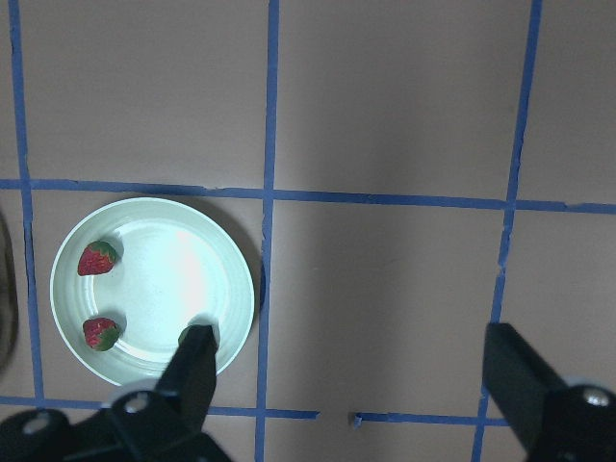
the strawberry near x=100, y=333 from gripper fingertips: 356 mm.
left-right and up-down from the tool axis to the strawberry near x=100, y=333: 225 mm left, 117 mm down.
